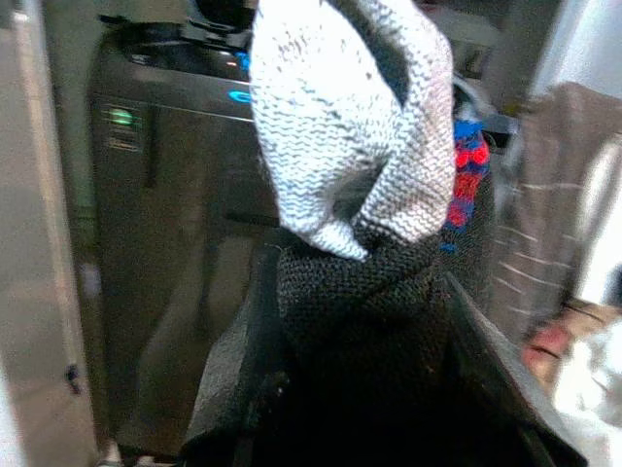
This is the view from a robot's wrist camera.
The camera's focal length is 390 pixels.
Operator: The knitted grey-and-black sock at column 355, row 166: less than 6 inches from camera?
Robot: yes
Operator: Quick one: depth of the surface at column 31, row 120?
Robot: 19.3 inches
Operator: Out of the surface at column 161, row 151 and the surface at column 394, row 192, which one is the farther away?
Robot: the surface at column 161, row 151
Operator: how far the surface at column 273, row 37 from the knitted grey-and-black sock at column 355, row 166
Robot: 0.9 inches
